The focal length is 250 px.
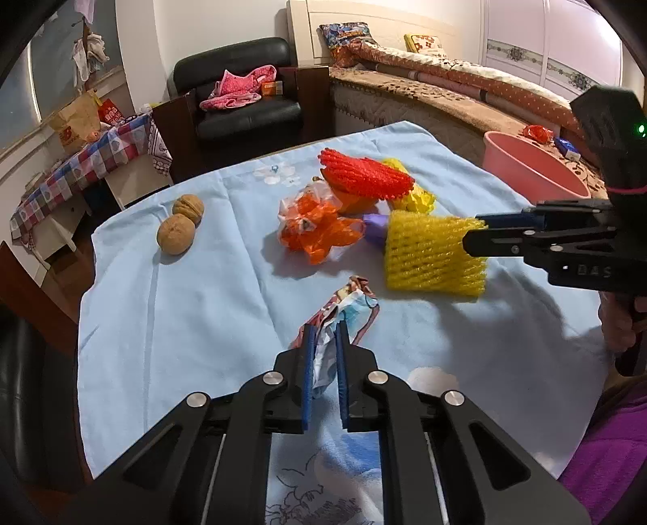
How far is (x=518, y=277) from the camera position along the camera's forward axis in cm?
17.1

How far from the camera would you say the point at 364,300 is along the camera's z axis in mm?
144

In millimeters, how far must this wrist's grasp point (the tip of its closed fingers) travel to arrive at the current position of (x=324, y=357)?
17

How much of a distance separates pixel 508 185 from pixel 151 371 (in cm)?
45.9

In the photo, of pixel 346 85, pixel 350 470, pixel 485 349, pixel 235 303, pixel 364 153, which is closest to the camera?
pixel 350 470

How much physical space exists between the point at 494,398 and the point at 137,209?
1.285ft

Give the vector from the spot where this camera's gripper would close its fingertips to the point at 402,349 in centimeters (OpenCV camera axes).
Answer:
(4.8, 1.7, 1.2)

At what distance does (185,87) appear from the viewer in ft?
3.606

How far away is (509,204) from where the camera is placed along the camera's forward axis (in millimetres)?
238

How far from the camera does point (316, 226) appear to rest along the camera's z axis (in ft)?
0.567

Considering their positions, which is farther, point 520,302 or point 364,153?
point 364,153

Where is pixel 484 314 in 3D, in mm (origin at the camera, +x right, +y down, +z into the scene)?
(117, 35, 153)

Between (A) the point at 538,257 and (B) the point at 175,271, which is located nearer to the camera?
(A) the point at 538,257

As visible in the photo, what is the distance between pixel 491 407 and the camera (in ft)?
0.361

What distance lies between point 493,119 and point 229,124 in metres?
1.111

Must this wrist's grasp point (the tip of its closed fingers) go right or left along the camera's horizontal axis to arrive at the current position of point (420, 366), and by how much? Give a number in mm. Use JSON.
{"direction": "right", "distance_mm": 58}

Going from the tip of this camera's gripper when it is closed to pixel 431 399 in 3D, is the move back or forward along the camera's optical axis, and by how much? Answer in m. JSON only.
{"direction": "back", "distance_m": 0.062}

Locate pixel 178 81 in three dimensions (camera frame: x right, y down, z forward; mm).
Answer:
(-942, -1195, 1060)

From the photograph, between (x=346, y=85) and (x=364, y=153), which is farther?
(x=346, y=85)

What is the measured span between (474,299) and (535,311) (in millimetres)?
62

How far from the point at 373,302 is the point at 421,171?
0.217 m

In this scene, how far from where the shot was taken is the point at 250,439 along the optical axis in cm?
5.0

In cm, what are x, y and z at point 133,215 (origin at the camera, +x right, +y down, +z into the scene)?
(-23.2, -6.2, 23.2)

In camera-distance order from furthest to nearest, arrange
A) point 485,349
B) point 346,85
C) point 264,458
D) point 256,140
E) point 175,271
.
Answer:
1. point 256,140
2. point 346,85
3. point 175,271
4. point 485,349
5. point 264,458

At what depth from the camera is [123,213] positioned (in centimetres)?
23.4

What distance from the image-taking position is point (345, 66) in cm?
121.0

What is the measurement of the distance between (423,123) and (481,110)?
216mm
